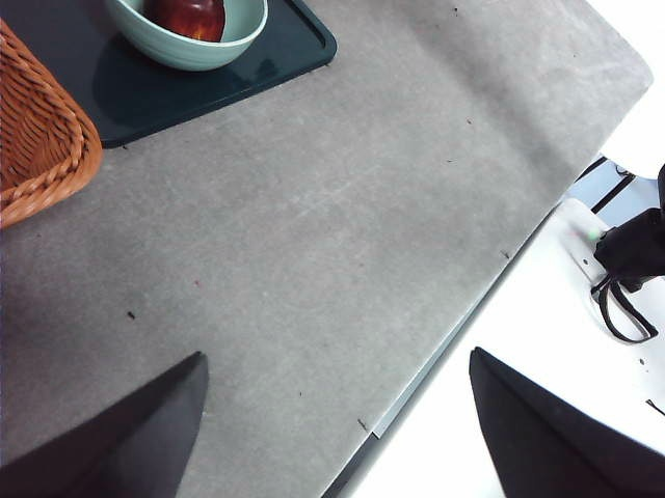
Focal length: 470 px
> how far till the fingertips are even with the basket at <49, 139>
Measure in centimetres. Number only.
15.9
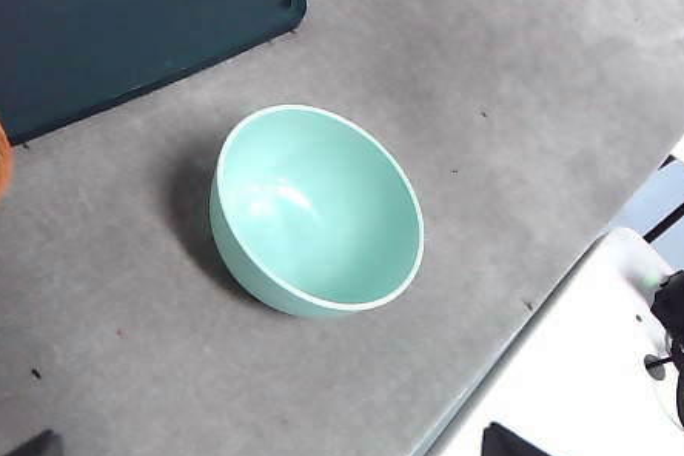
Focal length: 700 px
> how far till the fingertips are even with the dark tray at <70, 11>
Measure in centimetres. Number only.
33.0
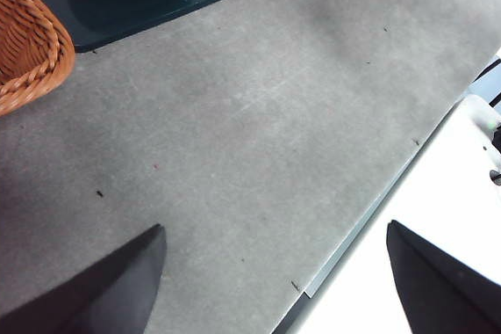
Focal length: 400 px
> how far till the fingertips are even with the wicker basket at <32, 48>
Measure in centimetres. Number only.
15.7
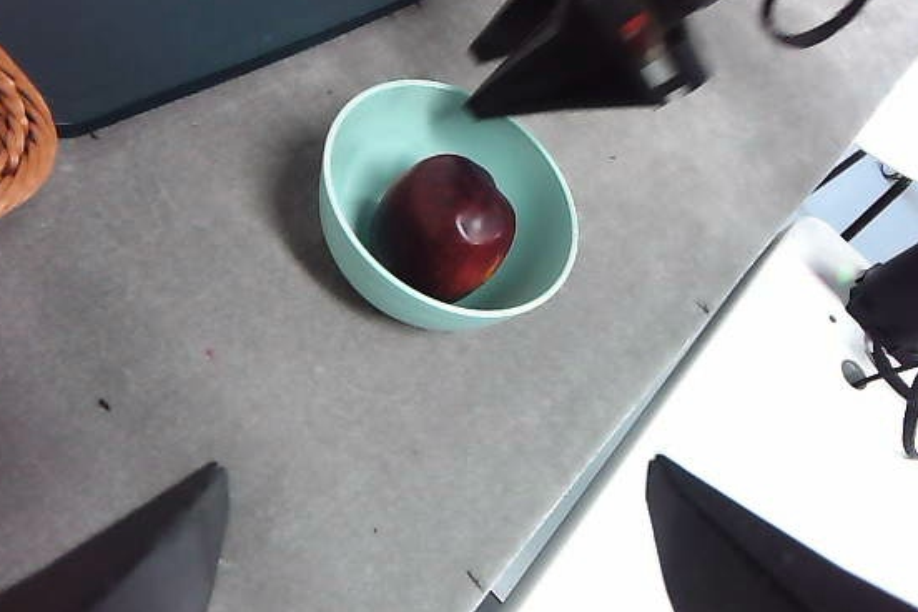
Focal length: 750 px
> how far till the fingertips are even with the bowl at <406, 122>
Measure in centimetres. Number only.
26.5
